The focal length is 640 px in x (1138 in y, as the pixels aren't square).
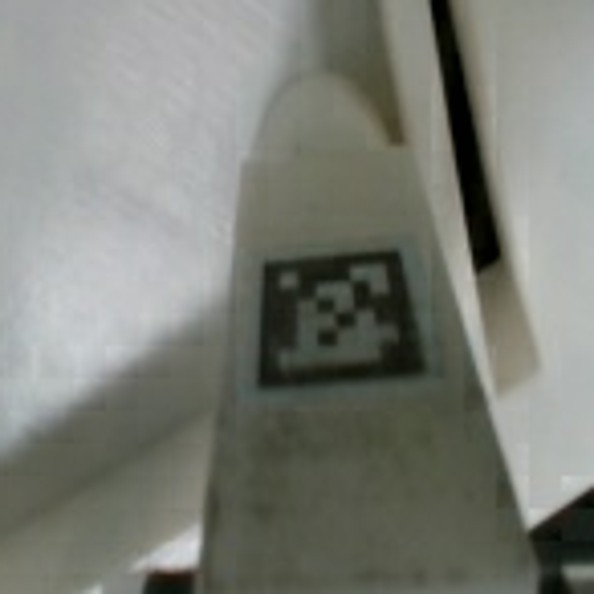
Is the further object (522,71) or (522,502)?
(522,502)

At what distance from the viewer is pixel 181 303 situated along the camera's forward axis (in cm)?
14.0

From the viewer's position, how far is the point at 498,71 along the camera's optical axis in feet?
0.35

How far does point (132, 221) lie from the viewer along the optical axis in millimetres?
137

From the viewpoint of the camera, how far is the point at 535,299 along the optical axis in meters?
0.12

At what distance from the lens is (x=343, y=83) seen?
4.73 inches

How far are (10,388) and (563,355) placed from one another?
0.12 m

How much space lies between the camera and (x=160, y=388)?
0.14 meters

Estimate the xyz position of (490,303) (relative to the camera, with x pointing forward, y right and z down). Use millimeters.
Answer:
(117, 35, 1)

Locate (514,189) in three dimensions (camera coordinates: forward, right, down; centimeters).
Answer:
(11.1, 3.8, -1.1)

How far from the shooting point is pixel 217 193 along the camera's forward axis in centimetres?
13.3

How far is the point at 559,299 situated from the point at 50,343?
0.342 feet

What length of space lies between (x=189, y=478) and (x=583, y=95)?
0.09 metres

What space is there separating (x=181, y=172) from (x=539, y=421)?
0.250ft

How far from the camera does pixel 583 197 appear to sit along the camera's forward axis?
0.365ft

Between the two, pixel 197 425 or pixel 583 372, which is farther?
pixel 197 425

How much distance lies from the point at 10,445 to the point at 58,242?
2.9 centimetres

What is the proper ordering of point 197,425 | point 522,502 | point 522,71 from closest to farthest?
1. point 522,71
2. point 522,502
3. point 197,425

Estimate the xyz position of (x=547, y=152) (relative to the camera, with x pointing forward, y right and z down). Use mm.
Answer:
(109, 43, -14)

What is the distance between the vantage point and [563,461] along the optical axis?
12.5cm

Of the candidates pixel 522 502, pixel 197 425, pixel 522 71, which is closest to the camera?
pixel 522 71

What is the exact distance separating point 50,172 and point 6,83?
0.01 meters

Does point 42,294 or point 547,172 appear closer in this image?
point 547,172
